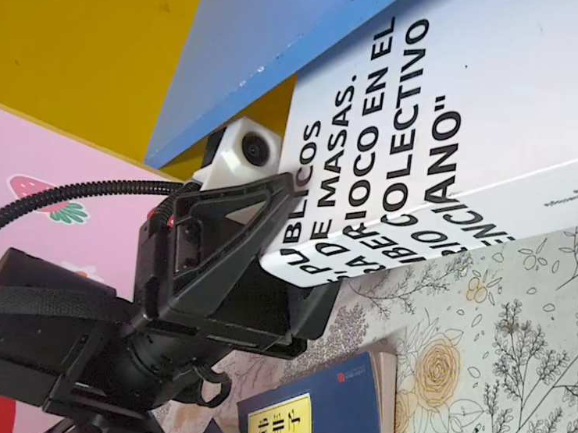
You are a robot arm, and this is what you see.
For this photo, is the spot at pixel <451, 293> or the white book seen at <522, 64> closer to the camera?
white book seen at <522, 64>
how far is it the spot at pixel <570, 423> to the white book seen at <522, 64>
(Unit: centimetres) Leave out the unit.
15.3
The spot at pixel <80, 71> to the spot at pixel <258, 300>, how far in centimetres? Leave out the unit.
24.2
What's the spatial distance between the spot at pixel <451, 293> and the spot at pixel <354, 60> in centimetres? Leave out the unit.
14.0
